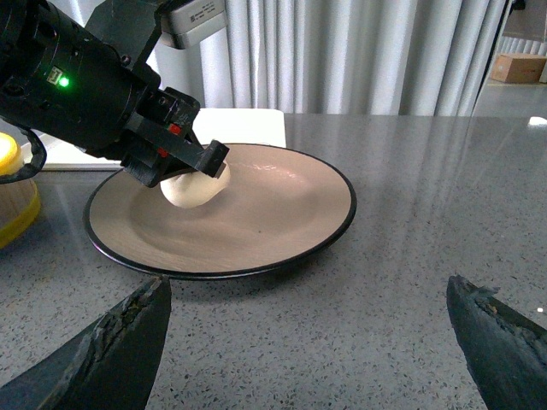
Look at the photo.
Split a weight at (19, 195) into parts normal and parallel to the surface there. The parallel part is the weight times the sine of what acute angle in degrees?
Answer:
~90 degrees
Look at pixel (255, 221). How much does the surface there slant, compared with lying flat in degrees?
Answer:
~11 degrees
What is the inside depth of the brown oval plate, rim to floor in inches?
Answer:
~1.5 inches
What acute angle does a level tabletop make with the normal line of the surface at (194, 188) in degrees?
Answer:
~8 degrees
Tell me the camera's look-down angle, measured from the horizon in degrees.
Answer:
~29 degrees
